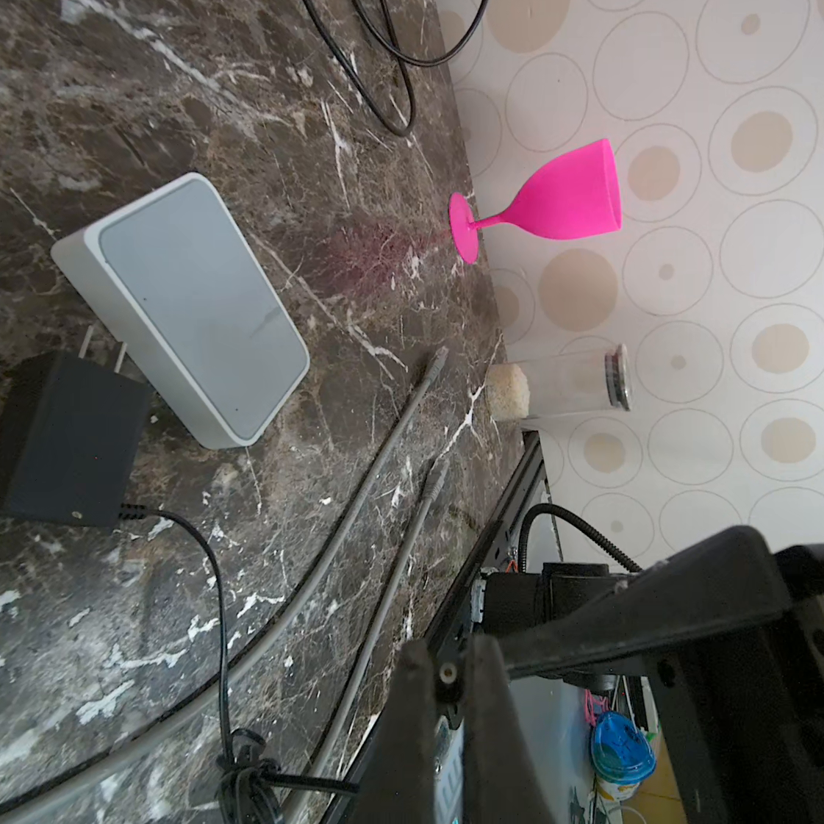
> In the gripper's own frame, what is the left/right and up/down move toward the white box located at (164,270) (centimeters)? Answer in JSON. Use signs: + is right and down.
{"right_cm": -11.0, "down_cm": -3.6}
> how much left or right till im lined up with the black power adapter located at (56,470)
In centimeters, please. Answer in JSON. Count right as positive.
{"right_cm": -12.1}
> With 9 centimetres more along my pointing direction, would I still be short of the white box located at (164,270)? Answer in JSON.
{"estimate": true}
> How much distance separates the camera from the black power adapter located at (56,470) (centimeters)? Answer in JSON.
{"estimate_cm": 15.6}
